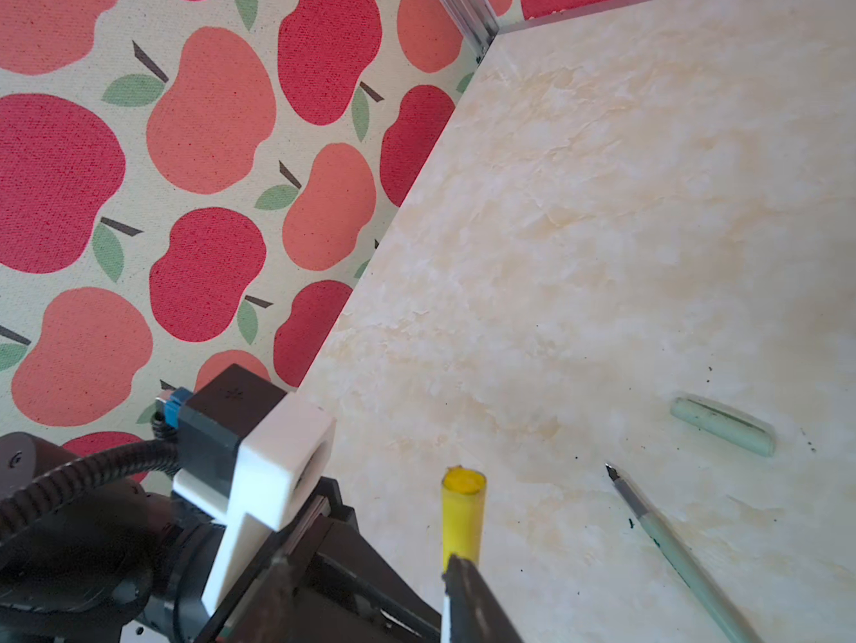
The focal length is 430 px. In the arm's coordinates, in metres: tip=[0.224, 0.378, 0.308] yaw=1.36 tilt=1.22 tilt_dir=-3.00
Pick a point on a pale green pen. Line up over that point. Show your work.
Pale green pen: at (719, 608)
Spot straight below the gripper: (685, 628)
Gap right in the image ≈ 0.023 m
Gap up in the image ≈ 0.008 m
Image right, in the arm's axes = (cos(yaw), sin(yaw)) = (cos(1.36), sin(1.36)) = (0.209, 0.978)
Image up, in the arm's axes = (-sin(yaw), cos(yaw)) = (-0.978, 0.209)
Move = gap right · image right + gap up · image up = 0.023 · (0.209, 0.978) + 0.008 · (-0.978, 0.209) = (-0.003, 0.024) m
Target = tip + move = (0.224, 0.378) + (-0.003, 0.024) = (0.221, 0.402) m
Distance to move = √((-0.003)² + 0.024²) = 0.024 m
Already lined up (within 0.02 m)? 0.024 ≥ 0.02, so no
